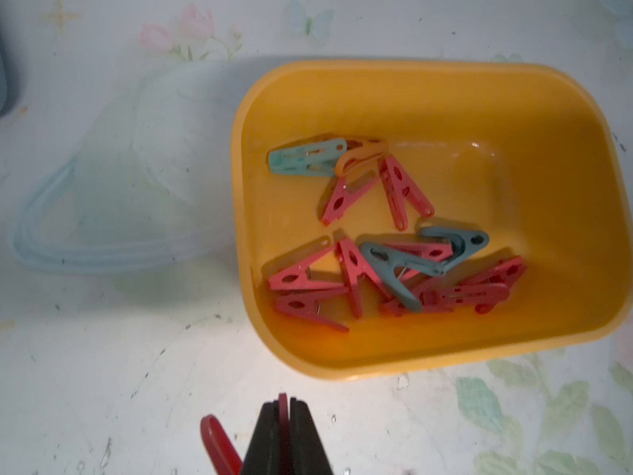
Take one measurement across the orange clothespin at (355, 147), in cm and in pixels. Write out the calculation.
True size ≈ 2.4 cm
Endpoints: (350, 137), (365, 164)
Size in pixels = sqrt((365 - 350)^2 + (164 - 137)^2) = 31 px
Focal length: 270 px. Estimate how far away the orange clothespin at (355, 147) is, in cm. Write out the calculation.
Distance = focal length * true size / size in pixels = 270 * 2.4 / 31 = 20.9 cm
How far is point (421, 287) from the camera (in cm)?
20.4
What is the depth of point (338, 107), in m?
0.19
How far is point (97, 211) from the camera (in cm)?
18.8
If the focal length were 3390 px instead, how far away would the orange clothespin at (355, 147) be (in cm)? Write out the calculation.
Distance = focal length * true size / size in pixels = 3390 * 2.4 / 31 = 262.5 cm
